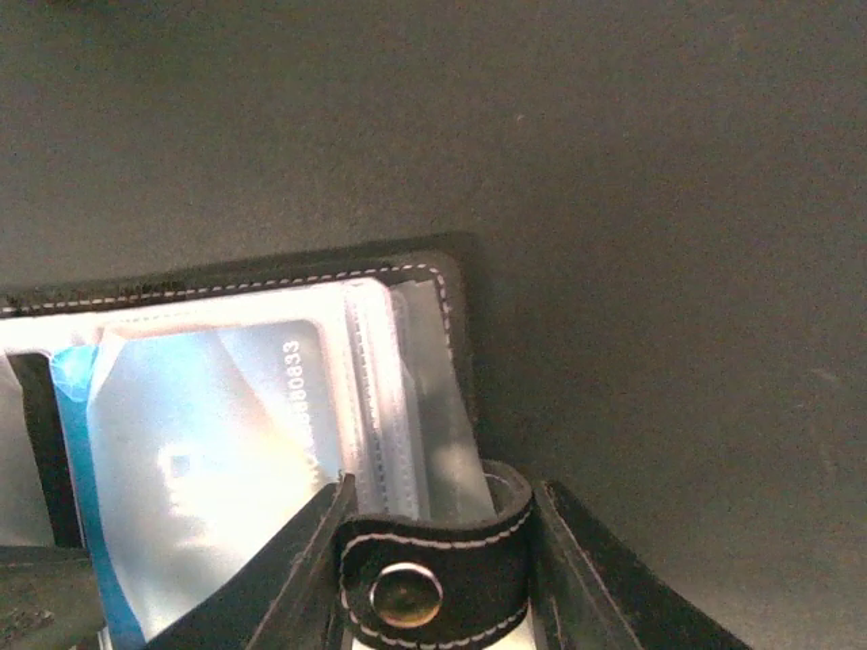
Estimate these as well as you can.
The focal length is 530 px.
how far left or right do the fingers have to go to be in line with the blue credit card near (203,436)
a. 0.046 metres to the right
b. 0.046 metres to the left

b.

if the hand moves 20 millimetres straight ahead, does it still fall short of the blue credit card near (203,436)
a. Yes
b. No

b.

